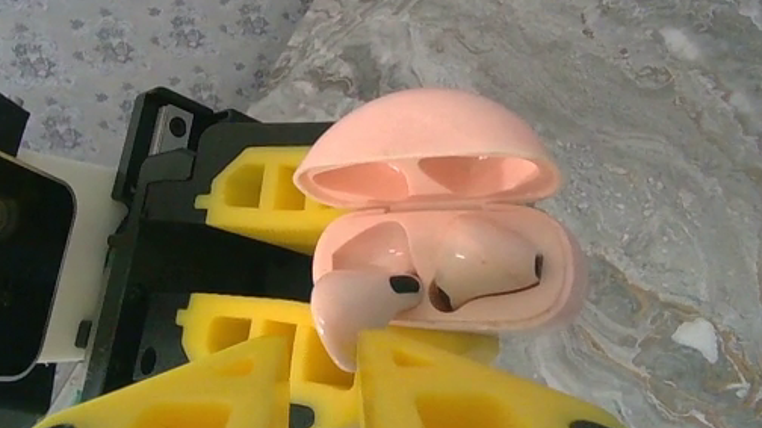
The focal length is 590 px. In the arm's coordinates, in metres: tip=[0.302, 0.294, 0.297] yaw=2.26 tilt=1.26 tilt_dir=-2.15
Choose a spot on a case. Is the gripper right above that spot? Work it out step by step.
Case: pixel (564, 288)
Spot straight below the gripper: (342, 367)
Offset right in the picture ≈ 0.033 m
Offset up in the picture ≈ 0.007 m
Picture right, in the arm's axes = (cos(yaw), sin(yaw)) = (cos(2.26), sin(2.26)) = (-0.636, 0.772)
Picture up, in the arm's axes = (-sin(yaw), cos(yaw)) = (-0.772, -0.636)
Move = offset right · picture right + offset up · picture up = 0.033 · (-0.636, 0.772) + 0.007 · (-0.772, -0.636) = (-0.026, 0.021) m
Target = tip + move = (0.302, 0.294) + (-0.026, 0.021) = (0.276, 0.315) m
Distance to move = √((-0.026)² + 0.021²) = 0.033 m
Lined up (within 0.02 m)? 0.033 ≥ 0.02, so no
